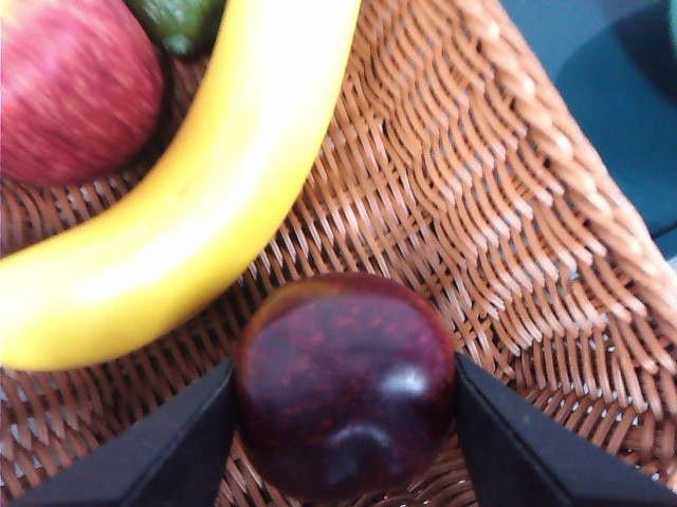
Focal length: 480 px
[request] If a reach ended at the yellow banana instead of the red fruit at <344, 377>, which way must the arm go to fix it, left or right?
A. right
B. left
[reply] A.
[request] If the photo is revealed on screen with a downward wipe, which of the red fruit at <344, 377> or the yellow banana shows up first?
A. the yellow banana
B. the red fruit
[reply] A.
[request] Suppose the yellow banana gets towed away from the red fruit at <344, 377>. Which side of the yellow banana is at the back, right or left?
A. right
B. left
[reply] A.
[request] If you cropped rows off the top of the photo one at a time, which of the yellow banana or the red fruit at <344, 377> would disappear first?
A. the red fruit
B. the yellow banana
[reply] B.
